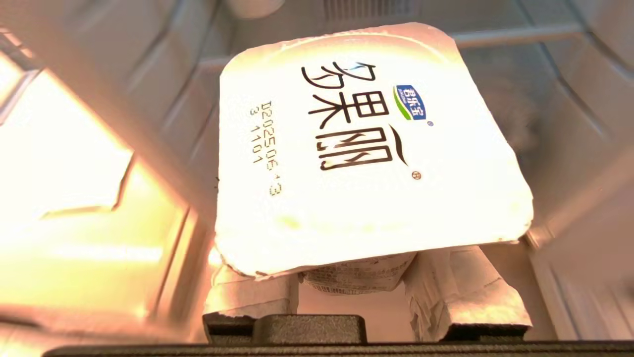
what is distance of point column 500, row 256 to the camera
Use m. 0.351
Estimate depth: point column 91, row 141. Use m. 0.539
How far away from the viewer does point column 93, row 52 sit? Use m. 0.181
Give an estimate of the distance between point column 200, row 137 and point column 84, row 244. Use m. 0.287
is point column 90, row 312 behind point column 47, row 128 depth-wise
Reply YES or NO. NO
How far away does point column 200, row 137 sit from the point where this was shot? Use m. 0.286
